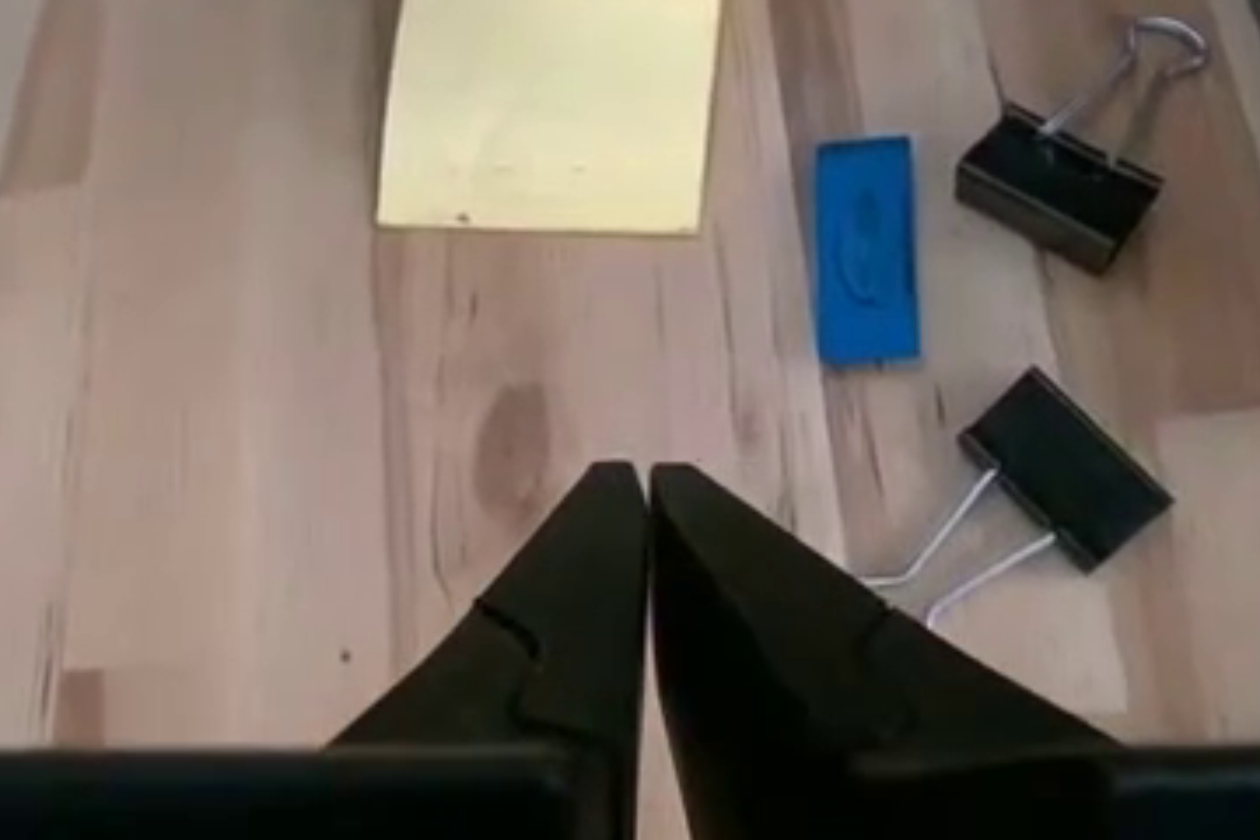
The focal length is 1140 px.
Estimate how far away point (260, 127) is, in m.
0.292
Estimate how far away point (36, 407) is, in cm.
28.3
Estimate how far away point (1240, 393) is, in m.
0.205
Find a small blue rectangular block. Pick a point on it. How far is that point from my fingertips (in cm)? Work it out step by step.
Where the fingertips would meet: at (658, 505), depth ≈ 10.9 cm
Small blue rectangular block: at (866, 180), depth ≈ 23.3 cm
Ahead = object depth - fingertip depth = 23.3 - 10.9 = 12.4 cm
Right of the fingertips ≈ 5.5 cm
Down from the fingertips ≈ -4.5 cm
Distance = √(ahead² + right² + down²) = √(12.4² + 5.5² + (-4.5)²) = 14.3 cm
